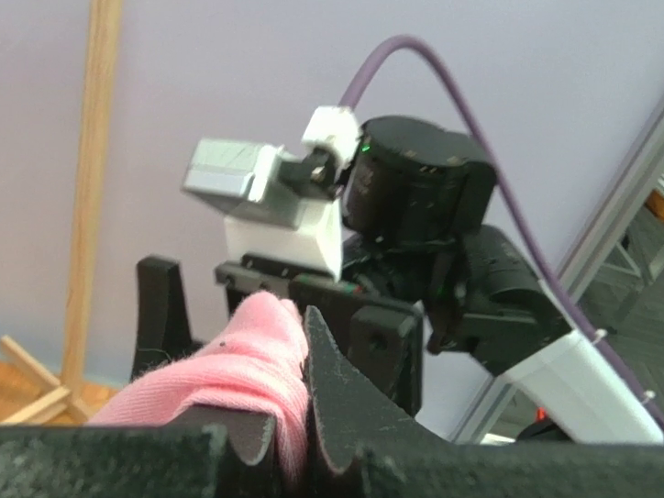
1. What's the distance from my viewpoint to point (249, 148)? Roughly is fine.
9 in
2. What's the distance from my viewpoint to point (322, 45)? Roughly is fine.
23 in
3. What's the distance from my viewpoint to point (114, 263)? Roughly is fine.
29 in
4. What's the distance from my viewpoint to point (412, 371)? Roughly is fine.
9 in
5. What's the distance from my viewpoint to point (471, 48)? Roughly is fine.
24 in
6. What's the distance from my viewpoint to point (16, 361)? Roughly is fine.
30 in
